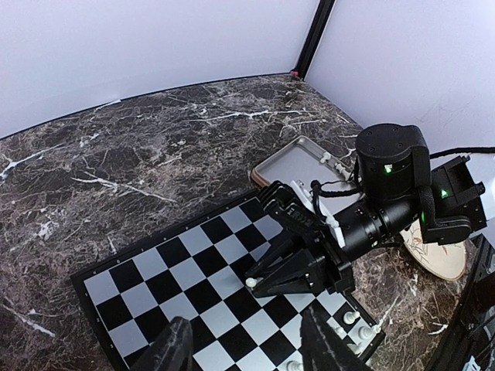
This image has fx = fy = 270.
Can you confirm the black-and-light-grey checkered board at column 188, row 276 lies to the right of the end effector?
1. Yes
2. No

2

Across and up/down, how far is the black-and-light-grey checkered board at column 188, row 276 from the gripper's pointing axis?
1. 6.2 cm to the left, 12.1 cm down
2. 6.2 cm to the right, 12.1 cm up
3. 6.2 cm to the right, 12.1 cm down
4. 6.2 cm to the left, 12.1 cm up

1

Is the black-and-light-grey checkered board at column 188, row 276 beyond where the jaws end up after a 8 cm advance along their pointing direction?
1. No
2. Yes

2

